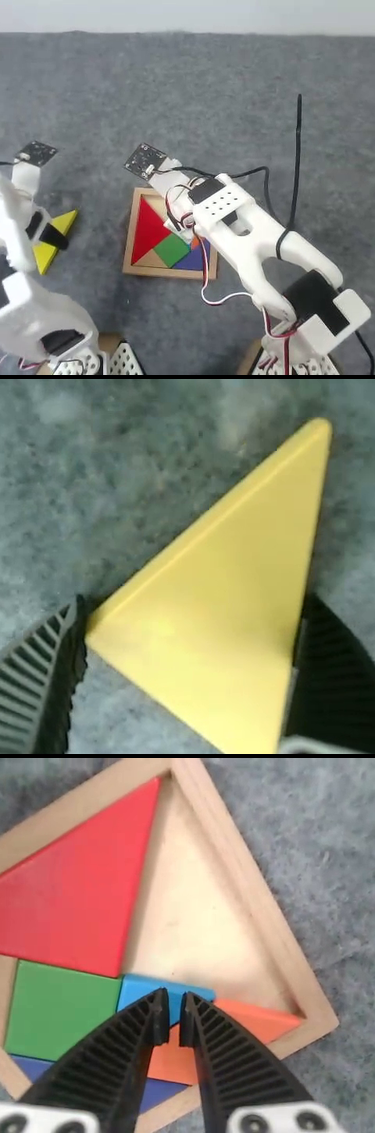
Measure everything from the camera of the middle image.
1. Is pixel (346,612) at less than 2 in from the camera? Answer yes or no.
no
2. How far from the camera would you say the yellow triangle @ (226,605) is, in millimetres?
107
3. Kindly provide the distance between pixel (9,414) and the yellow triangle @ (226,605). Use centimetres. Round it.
6
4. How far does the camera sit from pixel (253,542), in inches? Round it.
4
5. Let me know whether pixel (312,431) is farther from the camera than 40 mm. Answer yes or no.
yes
